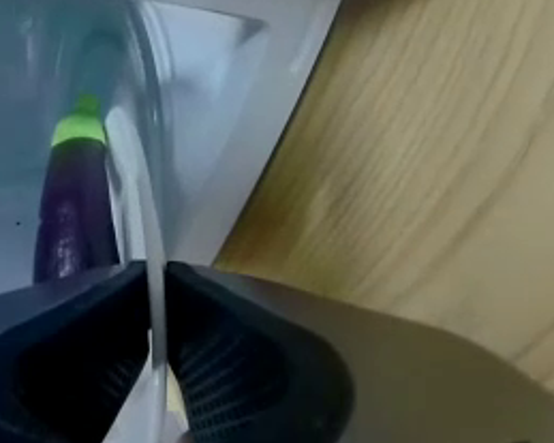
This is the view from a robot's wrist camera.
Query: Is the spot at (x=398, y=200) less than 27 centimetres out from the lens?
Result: Yes
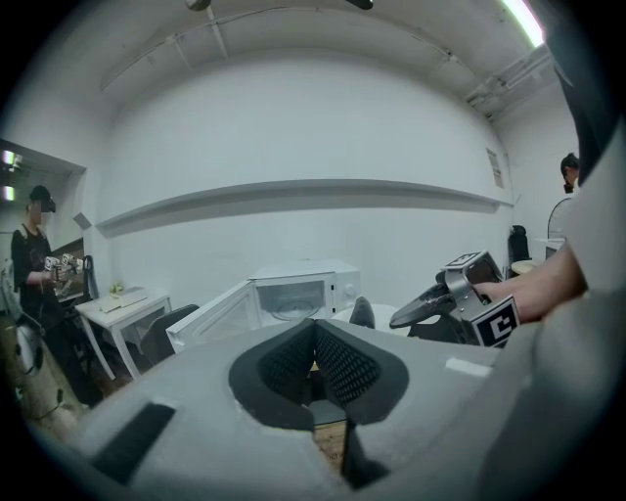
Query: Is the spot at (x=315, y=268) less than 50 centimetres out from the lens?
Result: No
